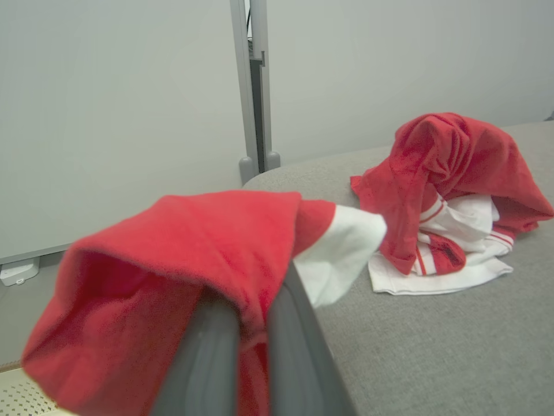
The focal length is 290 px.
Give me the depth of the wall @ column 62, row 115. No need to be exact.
0.58 m
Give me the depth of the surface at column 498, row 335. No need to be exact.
0.23 m
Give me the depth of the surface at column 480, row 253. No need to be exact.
0.27 m
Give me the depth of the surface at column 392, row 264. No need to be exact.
0.28 m
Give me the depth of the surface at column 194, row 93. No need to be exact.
0.65 m
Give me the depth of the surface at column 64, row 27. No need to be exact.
0.50 m
